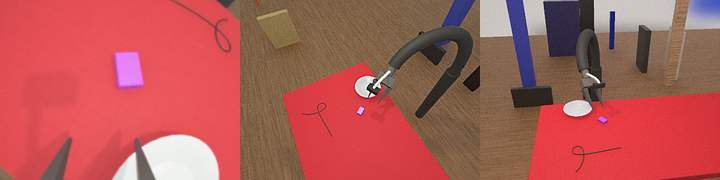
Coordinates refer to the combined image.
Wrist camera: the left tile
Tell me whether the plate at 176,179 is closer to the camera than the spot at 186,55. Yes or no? Yes
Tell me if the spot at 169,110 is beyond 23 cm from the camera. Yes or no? No
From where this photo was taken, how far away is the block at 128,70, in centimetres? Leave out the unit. 16.4
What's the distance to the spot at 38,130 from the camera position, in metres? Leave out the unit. 0.146
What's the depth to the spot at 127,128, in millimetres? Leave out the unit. 161
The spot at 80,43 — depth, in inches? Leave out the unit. 7.3
